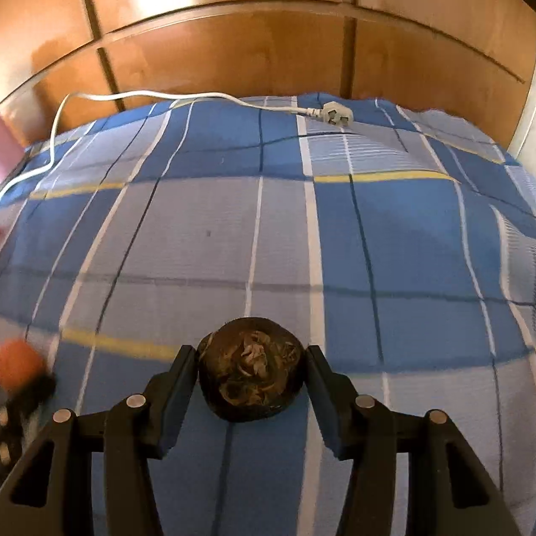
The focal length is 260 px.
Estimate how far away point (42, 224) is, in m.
0.211
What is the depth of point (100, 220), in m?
0.204
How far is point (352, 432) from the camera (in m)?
0.062
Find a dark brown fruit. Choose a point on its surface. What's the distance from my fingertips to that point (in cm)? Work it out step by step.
Where the fingertips would meet: pixel (251, 353), depth ≈ 12.9 cm
Dark brown fruit: pixel (251, 375), depth ≈ 9.5 cm
Ahead = object depth - fingertip depth = 9.5 - 12.9 = -3.4 cm
Right of the fingertips ≈ 0.0 cm
Down from the fingertips ≈ 0.0 cm
Total distance = sqrt(ahead^2 + right^2 + down^2) = sqrt((-3.4)^2 + 0.0^2 + 0.0^2) = 3.4 cm
